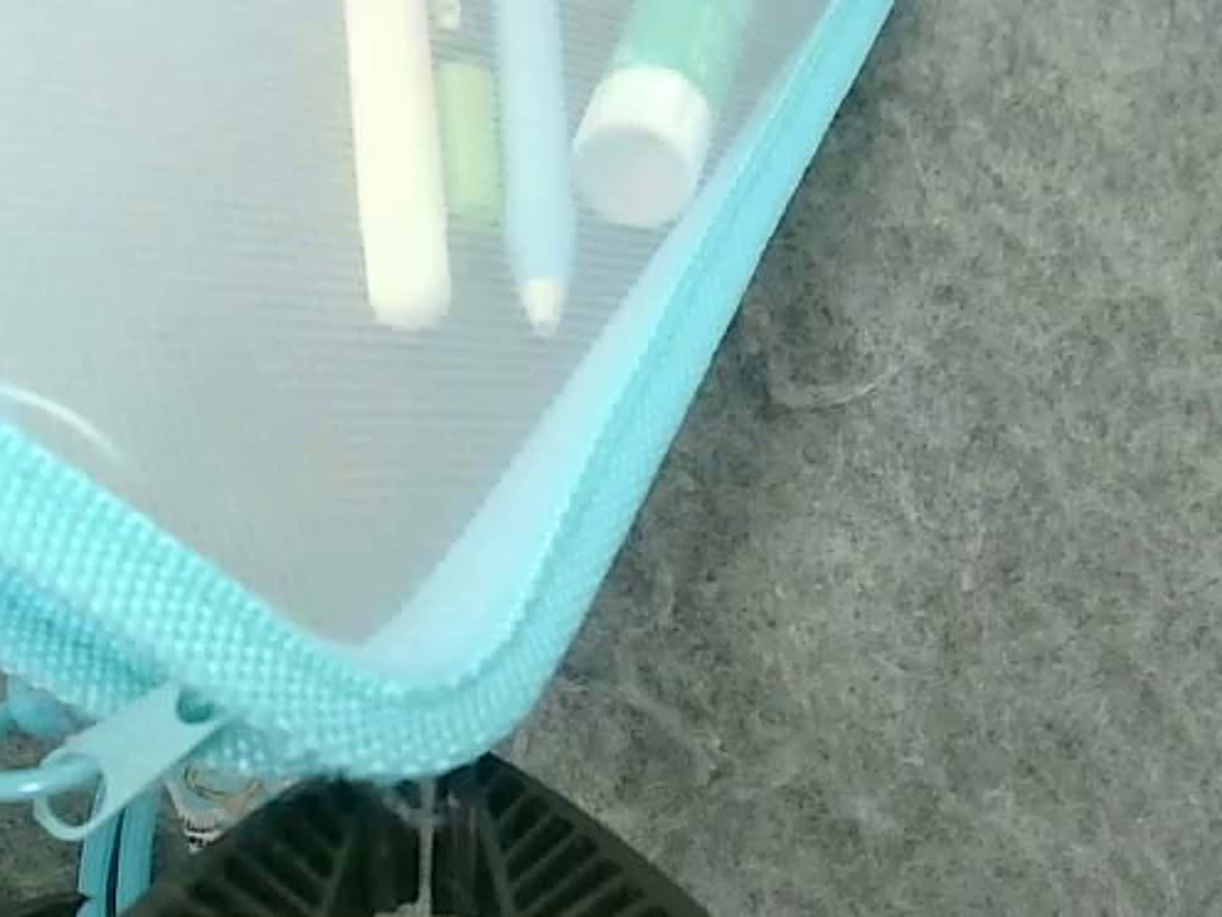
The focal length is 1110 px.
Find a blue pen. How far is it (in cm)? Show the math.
Pixel: (528, 149)
Endpoints: (503, 167), (569, 163)
Size in pixels = √((569 - 503)² + (167 - 163)²) = 66 px
Real size ≈ 1.1 cm
Depth = focal length · real size / size in pixels = 1110 · 1.1 / 66 = 18.5 cm
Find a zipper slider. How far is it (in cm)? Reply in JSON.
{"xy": [124, 748], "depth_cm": 10.0}
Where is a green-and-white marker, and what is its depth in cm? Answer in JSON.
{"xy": [651, 112], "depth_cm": 19.3}
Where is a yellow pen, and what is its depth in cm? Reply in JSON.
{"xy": [397, 173], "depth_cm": 19.1}
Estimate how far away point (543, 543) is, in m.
0.125
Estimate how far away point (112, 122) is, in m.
0.188
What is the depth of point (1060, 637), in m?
0.224
